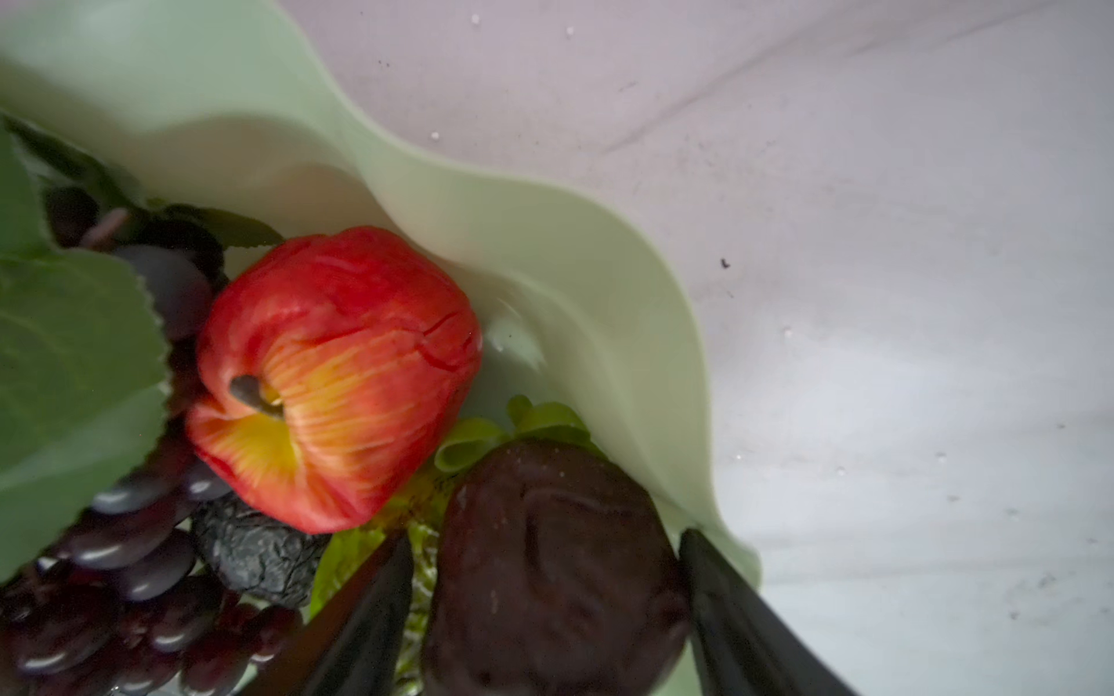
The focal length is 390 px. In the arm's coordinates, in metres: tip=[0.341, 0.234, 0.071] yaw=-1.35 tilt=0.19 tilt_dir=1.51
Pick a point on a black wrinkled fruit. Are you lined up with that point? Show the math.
Black wrinkled fruit: at (559, 612)
Spot straight below the gripper: (537, 552)
Offset right in the picture ≈ 0.007 m
Offset up in the picture ≈ 0.006 m, ignoring height (the point only appears below the landing spot because of the viewpoint)
Picture right, in the arm's axes = (cos(yaw), sin(yaw)) = (cos(-1.35), sin(-1.35)) = (0.219, -0.976)
Picture up, in the arm's axes = (-sin(yaw), cos(yaw)) = (0.976, 0.219)
Move = offset right × picture right + offset up × picture up = 0.007 × (0.219, -0.976) + 0.006 × (0.976, 0.219) = (0.007, -0.006) m
Target = tip + move = (0.341, 0.234) + (0.007, -0.006) = (0.348, 0.228) m
Distance to move = √(0.007² + (-0.006)²) = 0.009 m
Lined up (within 0.02 m)? 0.009 < 0.02, so yes
